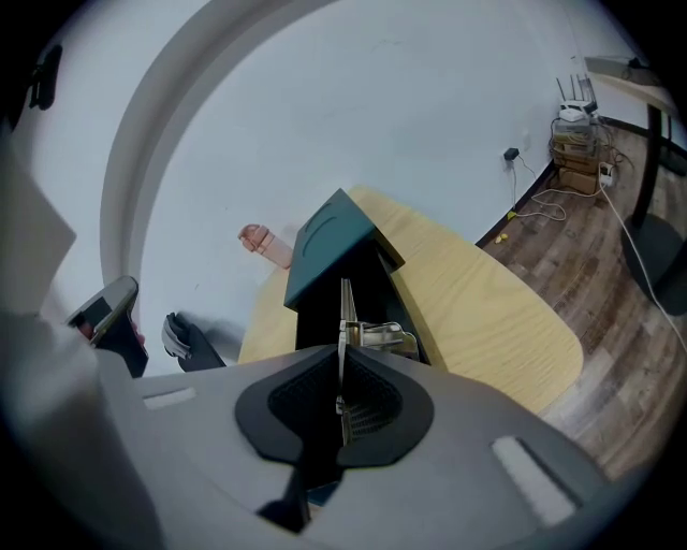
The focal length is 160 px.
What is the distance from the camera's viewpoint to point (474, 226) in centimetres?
70.3

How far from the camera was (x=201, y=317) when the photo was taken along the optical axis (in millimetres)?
729

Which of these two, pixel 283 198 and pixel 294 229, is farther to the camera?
pixel 294 229

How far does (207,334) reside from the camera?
32.11 inches

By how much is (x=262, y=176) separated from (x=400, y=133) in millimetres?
491

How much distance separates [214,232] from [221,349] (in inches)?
35.28

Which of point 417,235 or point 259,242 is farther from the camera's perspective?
point 259,242

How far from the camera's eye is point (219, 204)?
1.529 ft

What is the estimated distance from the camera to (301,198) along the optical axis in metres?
0.520

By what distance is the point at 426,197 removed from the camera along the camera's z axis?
58.9 cm

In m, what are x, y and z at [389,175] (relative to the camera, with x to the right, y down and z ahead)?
(0.158, -0.346, 0.524)

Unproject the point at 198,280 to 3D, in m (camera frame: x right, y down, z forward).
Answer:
(-0.689, 0.044, 0.605)

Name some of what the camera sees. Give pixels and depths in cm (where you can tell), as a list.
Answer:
- open black container [377, 287]
- pink bottle [262, 244]: 45.1 cm

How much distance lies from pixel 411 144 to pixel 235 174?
0.614m

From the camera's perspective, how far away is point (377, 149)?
0.468m

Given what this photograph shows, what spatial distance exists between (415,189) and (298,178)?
0.437 metres

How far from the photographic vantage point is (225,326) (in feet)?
2.611

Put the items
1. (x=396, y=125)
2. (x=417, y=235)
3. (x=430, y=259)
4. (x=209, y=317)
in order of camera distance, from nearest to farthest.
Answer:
1. (x=430, y=259)
2. (x=417, y=235)
3. (x=396, y=125)
4. (x=209, y=317)
